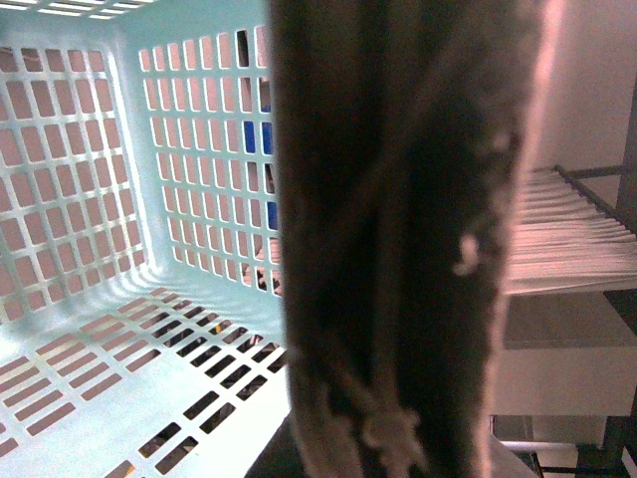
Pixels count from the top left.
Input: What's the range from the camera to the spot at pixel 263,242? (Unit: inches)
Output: Maybe 11.4 in.
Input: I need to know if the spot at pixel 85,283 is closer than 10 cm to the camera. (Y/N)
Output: N
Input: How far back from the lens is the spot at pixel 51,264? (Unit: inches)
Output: About 11.2 in.
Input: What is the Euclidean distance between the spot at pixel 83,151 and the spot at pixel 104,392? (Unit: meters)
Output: Straight line: 0.169 m.
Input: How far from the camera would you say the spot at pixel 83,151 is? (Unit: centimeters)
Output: Roughly 28.6 cm.
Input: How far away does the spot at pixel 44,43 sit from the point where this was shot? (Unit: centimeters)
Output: Maybe 25.0 cm.
